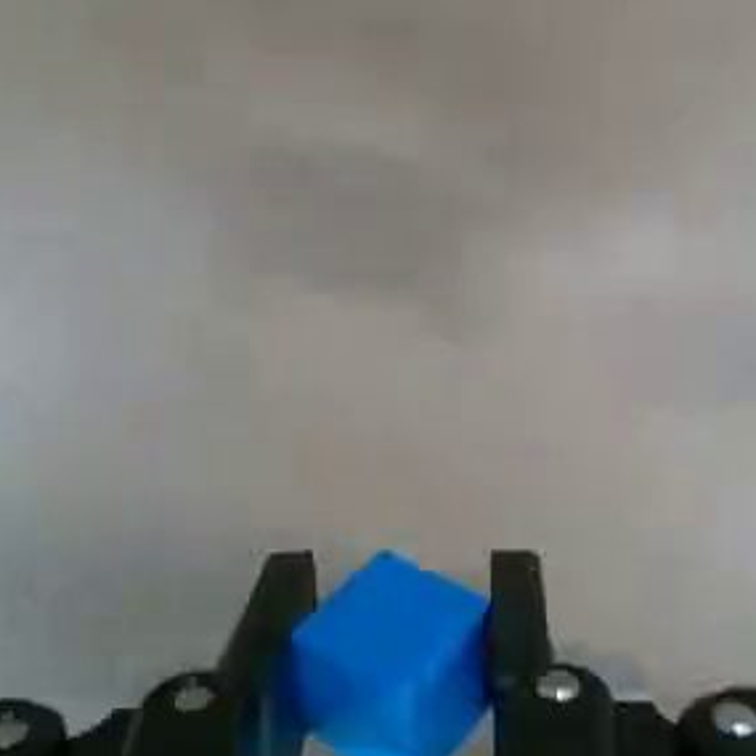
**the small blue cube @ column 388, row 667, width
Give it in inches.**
1.0 inches.

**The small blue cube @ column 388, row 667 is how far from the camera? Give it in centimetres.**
12.4 centimetres.

